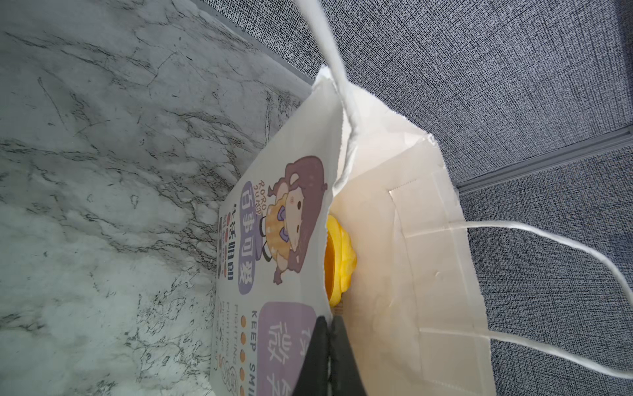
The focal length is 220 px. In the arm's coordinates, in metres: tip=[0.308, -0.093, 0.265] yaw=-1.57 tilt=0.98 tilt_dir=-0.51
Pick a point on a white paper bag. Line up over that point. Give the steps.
White paper bag: pixel (396, 193)
Going straight down, the gripper lands at: (288, 321)
Error right in the picture ≈ 0.086 m
Error up in the picture ≈ 0.082 m
Picture right, in the arm's axes = (cos(yaw), sin(yaw)) = (cos(-1.57), sin(-1.57)) = (0.001, -1.000)
Picture up, in the arm's axes = (-sin(yaw), cos(yaw)) = (1.000, 0.001)
Move = error right × picture right + error up × picture up = 0.086 × (0.001, -1.000) + 0.082 × (1.000, 0.001) = (0.082, -0.086) m
Target = tip + move = (0.308, -0.093) + (0.082, -0.086) = (0.390, -0.179) m
Length of the move = √(0.082² + (-0.086)²) = 0.119 m
Lined up already (within 0.02 m)? 0.119 ≥ 0.02, so no
